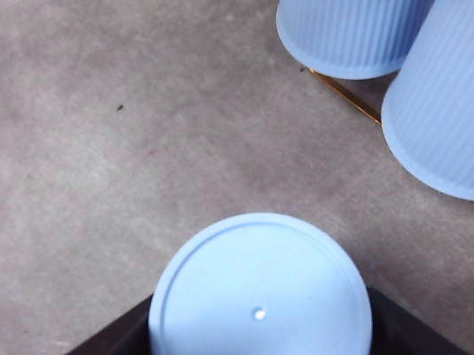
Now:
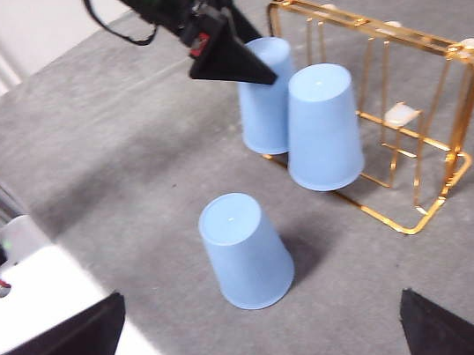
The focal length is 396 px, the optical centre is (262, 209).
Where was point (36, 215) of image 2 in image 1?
out of view
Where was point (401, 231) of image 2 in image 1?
out of view
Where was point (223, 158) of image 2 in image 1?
[225, 60]
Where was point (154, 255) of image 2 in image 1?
[64, 265]
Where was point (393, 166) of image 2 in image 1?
out of view
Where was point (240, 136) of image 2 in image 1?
[264, 18]
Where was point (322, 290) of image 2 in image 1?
out of view
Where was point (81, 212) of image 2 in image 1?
out of view
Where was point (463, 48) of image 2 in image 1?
out of view
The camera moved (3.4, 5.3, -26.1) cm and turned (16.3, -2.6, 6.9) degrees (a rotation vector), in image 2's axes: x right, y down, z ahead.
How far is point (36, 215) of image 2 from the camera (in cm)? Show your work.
In image 1: out of view, so can't triangulate
Estimated depth: about 55.7 cm
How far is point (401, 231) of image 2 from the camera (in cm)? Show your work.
In image 1: out of view, so can't triangulate
Estimated depth: about 42.4 cm
